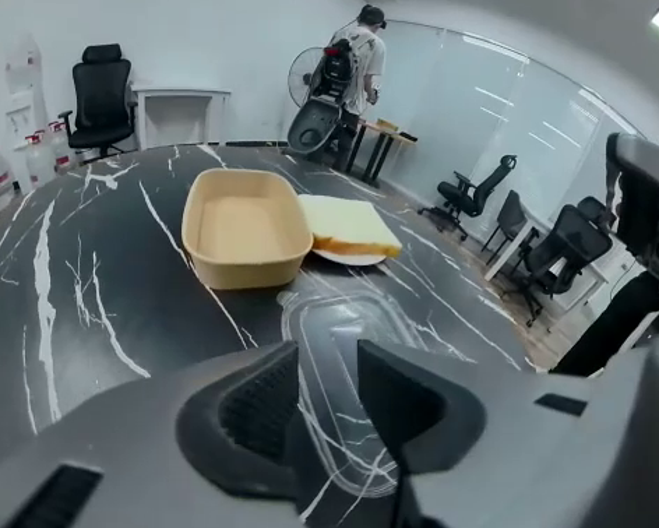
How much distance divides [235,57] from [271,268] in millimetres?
2730

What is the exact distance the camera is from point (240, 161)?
0.37m

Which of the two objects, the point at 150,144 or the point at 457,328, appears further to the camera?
the point at 150,144

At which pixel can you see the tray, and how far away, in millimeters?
(242, 228), 234 millimeters

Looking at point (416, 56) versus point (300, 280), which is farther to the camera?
point (416, 56)

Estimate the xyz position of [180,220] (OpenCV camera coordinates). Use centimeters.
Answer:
(-17.7, -5.0, 21.5)

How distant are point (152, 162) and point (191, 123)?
2264 mm

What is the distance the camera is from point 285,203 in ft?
0.83

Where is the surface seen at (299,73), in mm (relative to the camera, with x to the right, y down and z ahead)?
(-329, -2126, 1795)

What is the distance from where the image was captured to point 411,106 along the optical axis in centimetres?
228.6

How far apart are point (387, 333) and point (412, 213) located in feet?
1.05

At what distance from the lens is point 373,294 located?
0.23 m

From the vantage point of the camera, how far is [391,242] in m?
0.26

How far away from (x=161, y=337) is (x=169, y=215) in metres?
0.16

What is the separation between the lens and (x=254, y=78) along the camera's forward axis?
1830 mm

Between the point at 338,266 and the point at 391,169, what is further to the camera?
the point at 391,169

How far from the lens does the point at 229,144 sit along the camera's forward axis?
7.335 feet

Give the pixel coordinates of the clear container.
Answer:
(327, 333)

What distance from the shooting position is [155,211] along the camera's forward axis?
21.0cm
